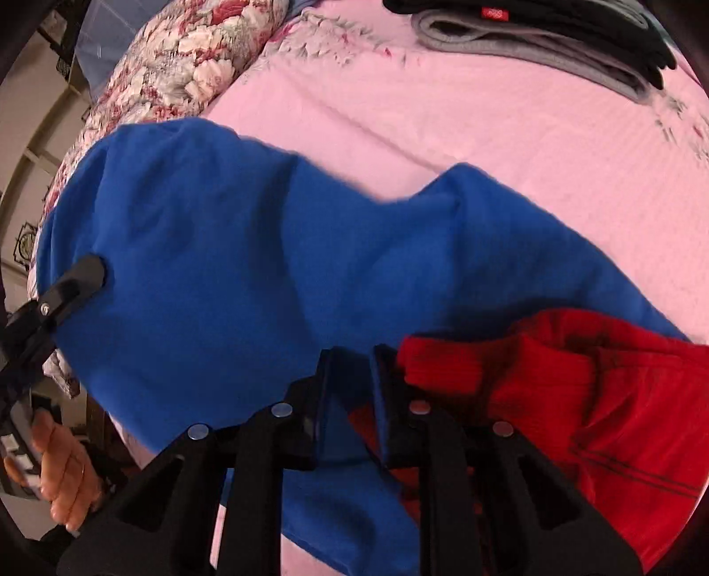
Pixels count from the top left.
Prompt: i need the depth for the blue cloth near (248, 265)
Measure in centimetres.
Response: 13.4cm

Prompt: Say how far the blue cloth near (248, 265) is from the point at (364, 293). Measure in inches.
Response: 2.4in

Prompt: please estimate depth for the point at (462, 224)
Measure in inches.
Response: 4.5in

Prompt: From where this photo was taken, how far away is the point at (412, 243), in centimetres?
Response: 12.1cm

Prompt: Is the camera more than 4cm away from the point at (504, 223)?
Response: Yes

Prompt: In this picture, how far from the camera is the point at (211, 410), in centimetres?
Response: 12.1cm

